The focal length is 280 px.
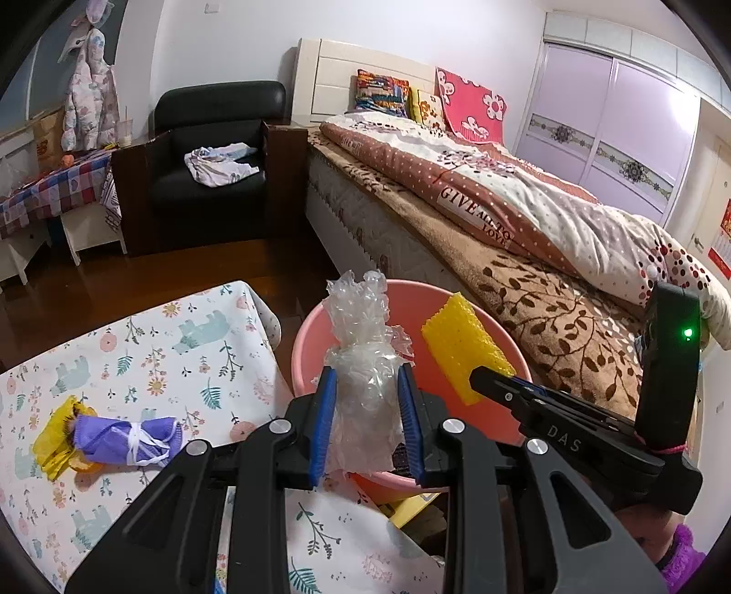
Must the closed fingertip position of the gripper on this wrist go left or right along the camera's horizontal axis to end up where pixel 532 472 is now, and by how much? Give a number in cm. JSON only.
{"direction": "right", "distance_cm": 4.4}

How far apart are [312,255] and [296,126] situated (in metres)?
0.612

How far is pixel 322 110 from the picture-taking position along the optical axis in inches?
57.39

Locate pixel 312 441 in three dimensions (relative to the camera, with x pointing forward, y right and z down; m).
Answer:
(0.074, -0.016, 0.041)

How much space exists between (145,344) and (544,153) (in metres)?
3.198

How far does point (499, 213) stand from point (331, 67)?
1588mm

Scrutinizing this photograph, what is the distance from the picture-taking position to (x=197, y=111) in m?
1.094

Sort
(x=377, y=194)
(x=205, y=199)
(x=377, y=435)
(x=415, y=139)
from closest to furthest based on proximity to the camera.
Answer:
(x=377, y=435), (x=377, y=194), (x=415, y=139), (x=205, y=199)

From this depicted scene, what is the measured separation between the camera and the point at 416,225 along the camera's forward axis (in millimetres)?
564

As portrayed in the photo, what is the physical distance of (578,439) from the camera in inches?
3.37

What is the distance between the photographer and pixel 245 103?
3.952ft

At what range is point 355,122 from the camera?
3.594ft

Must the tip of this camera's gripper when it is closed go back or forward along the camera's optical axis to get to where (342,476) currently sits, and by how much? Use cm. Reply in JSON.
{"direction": "forward", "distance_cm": 4.4}

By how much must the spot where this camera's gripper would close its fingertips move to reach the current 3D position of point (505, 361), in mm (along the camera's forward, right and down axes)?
(53, 102, 9)

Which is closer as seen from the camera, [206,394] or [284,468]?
[284,468]

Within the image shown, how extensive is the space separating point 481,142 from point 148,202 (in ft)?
6.739

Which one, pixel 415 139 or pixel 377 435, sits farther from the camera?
pixel 415 139

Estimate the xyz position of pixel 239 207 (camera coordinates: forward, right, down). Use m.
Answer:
(1.110, -0.562, -0.415)

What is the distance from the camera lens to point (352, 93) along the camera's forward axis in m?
1.447

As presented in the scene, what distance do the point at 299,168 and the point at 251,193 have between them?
9.45 inches

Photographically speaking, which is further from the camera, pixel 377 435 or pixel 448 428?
pixel 377 435

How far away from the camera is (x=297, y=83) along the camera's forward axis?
128.3cm

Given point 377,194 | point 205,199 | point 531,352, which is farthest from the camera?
point 205,199

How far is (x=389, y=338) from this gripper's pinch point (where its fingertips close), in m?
0.022

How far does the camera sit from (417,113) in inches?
61.27

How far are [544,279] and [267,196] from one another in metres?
1.134

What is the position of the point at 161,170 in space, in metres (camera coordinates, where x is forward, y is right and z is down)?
(0.963, -0.970, -0.621)
